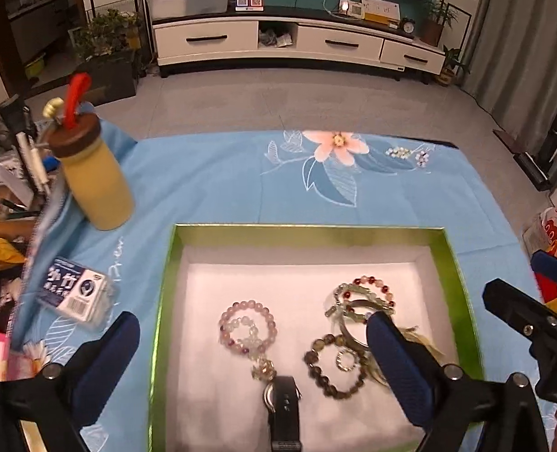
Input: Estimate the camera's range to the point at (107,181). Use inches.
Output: 10.4 inches
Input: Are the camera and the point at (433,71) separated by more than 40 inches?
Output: yes
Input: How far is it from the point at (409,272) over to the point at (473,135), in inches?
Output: 72.1 inches
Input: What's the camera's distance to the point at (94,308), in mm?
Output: 220 millimetres
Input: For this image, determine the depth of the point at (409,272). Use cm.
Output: 31.0 centimetres
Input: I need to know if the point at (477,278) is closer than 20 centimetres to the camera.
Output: no
